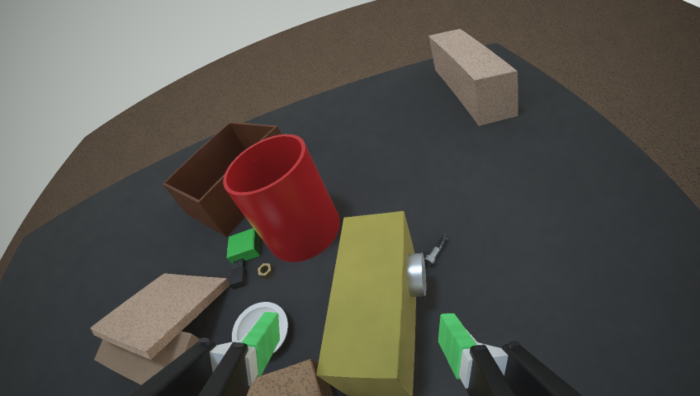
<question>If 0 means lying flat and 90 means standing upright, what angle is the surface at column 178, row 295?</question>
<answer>28°</answer>
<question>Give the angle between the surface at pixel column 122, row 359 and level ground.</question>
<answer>0°</answer>
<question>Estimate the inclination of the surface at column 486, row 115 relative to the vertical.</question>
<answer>0°</answer>
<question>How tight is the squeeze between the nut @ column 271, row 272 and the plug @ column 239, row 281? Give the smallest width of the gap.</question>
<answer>15 millimetres</answer>
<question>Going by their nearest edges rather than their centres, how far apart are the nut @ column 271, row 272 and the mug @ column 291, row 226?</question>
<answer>11 millimetres</answer>
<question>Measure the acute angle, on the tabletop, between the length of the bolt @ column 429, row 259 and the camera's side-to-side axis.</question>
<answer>51°</answer>
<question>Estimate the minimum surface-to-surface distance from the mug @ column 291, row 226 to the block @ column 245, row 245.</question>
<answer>10 millimetres</answer>
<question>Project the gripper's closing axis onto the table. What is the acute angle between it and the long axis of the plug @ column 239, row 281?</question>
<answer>78°</answer>
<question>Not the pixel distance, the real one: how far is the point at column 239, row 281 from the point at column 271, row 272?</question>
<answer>31 millimetres</answer>
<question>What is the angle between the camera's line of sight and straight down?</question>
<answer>48°</answer>
